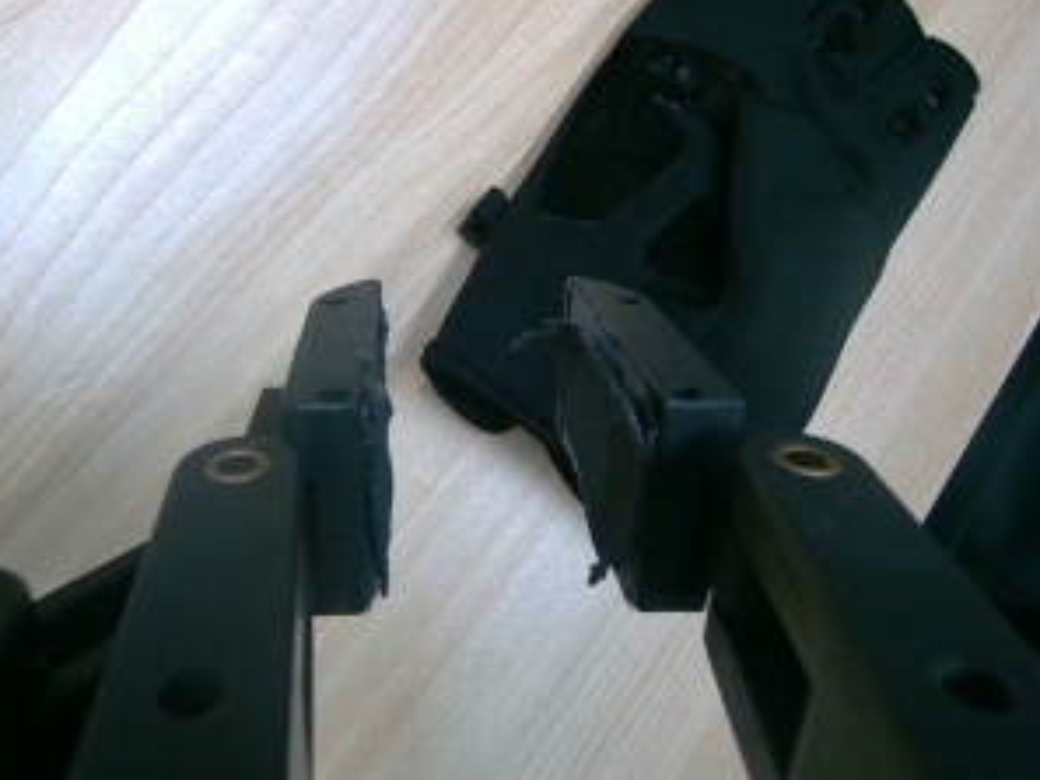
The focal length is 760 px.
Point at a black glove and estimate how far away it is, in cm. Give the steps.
Pixel: (737, 169)
Edge pixels: (563, 125), (870, 286)
Size in the image = √((870 − 563)² + (286 − 125)²) = 347 px
Physical size ≈ 9.3 cm
Distance = focal length × physical size / size in the image = 760 × 9.3 / 347 = 20.4 cm
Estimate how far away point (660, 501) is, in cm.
8.3
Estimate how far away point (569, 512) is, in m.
0.188
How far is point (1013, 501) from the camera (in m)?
0.223
